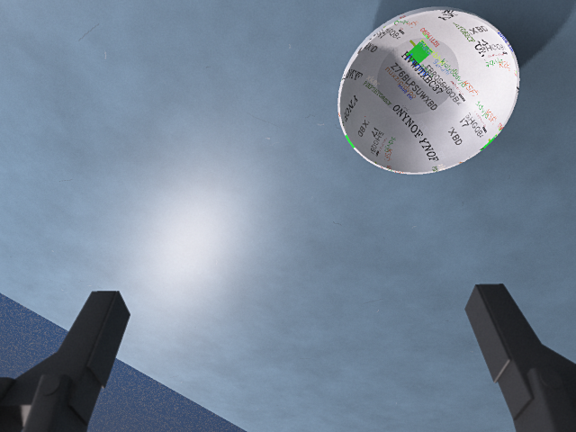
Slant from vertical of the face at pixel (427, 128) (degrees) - 50°
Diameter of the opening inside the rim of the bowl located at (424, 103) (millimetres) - 99 millimeters
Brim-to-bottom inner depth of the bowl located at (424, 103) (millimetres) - 37 millimeters
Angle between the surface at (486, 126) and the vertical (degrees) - 15°
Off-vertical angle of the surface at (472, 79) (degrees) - 52°
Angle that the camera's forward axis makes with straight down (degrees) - 42°
